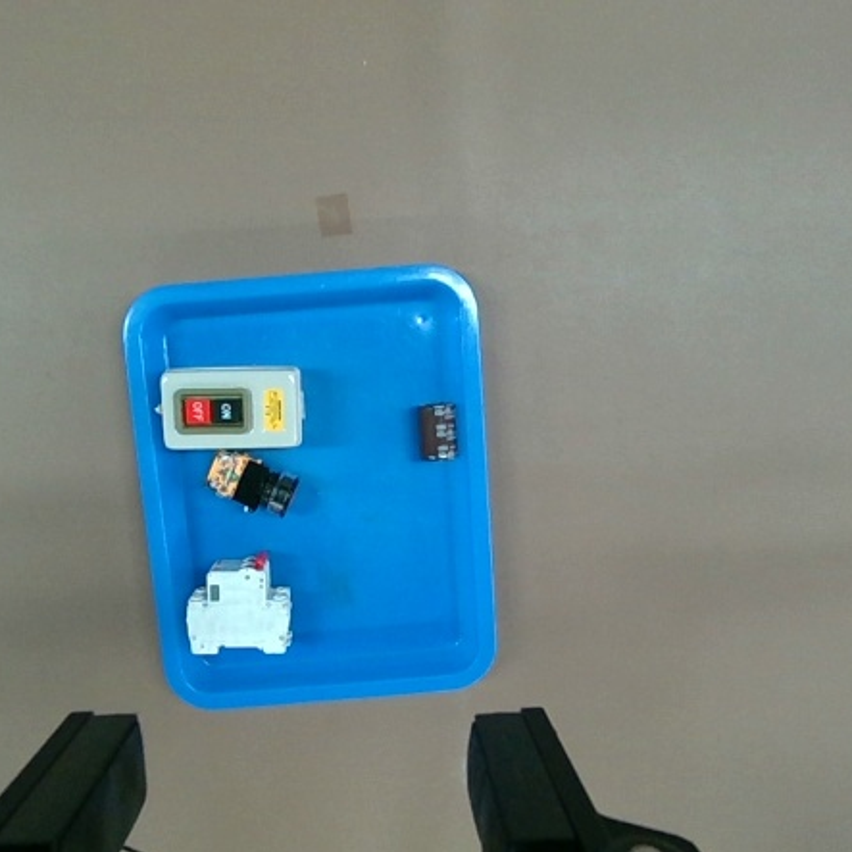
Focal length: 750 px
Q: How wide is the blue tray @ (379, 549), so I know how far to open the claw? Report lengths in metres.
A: 0.266 metres.
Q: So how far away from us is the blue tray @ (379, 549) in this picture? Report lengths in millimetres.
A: 610 millimetres.
